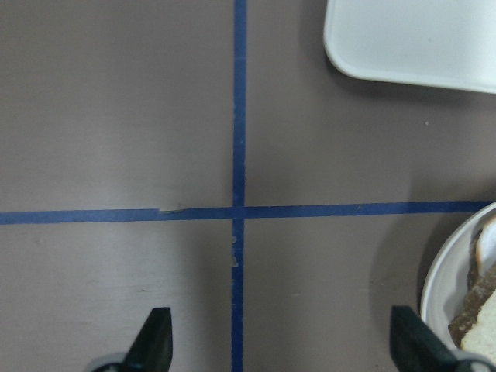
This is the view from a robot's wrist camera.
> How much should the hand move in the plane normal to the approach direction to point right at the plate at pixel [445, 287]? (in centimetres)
15.9 cm right, then 4.8 cm down
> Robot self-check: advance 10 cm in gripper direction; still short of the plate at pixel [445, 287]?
yes
